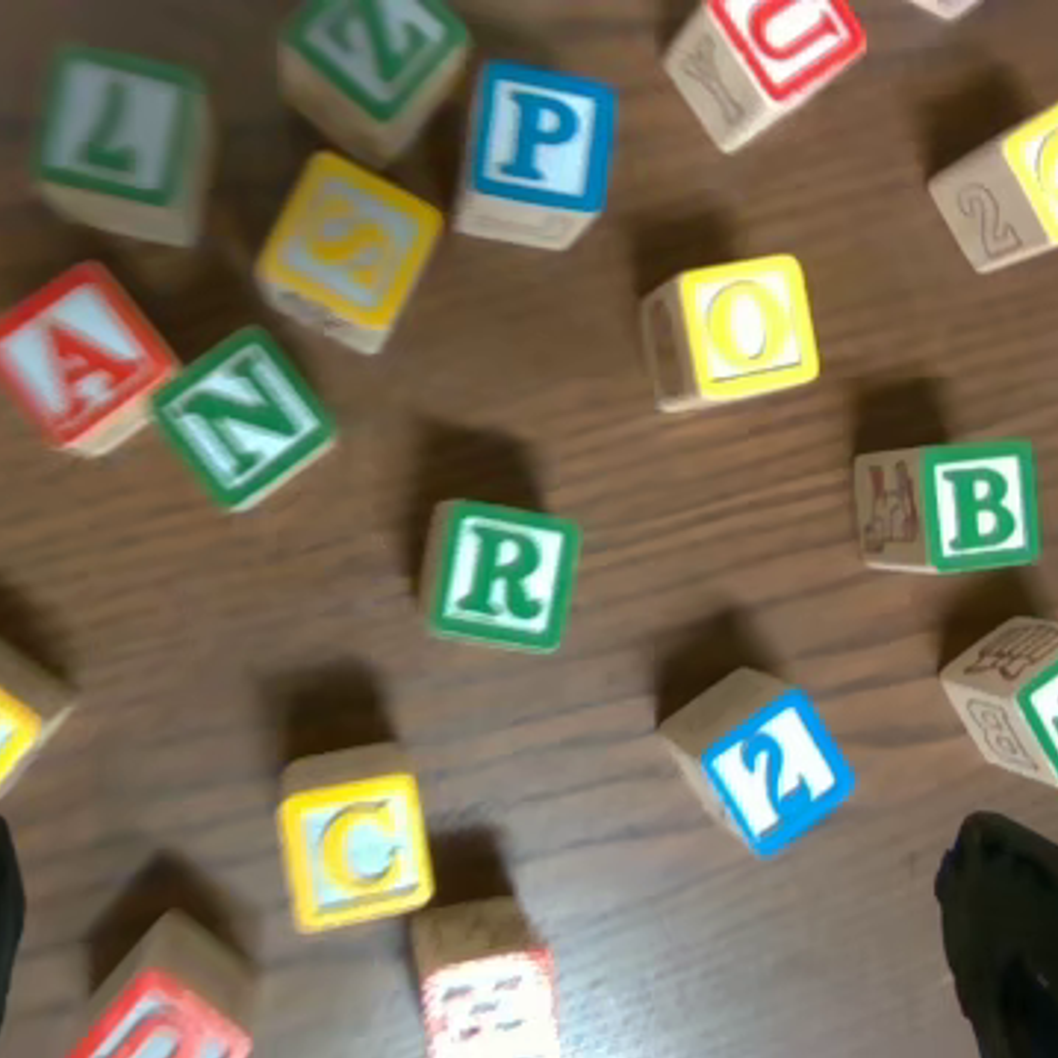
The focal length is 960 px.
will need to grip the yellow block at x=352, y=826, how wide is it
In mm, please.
30 mm
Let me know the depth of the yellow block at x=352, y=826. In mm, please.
205 mm
